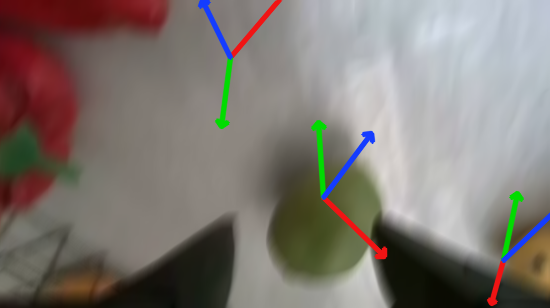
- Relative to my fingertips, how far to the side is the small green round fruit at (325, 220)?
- right: 1.1 centimetres
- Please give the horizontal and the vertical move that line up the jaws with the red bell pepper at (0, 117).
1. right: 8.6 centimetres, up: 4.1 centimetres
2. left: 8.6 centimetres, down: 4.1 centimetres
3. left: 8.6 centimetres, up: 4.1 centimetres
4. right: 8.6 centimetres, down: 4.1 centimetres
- 3. left: 8.6 centimetres, up: 4.1 centimetres
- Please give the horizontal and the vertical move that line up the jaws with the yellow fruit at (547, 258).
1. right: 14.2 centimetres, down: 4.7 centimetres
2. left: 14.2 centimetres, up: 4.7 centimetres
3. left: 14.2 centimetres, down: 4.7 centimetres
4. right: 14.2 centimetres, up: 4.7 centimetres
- 1. right: 14.2 centimetres, down: 4.7 centimetres
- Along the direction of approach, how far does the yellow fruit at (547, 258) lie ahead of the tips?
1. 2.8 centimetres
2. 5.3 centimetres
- 2. 5.3 centimetres
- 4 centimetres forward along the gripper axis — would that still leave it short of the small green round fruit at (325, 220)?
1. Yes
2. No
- 2. No
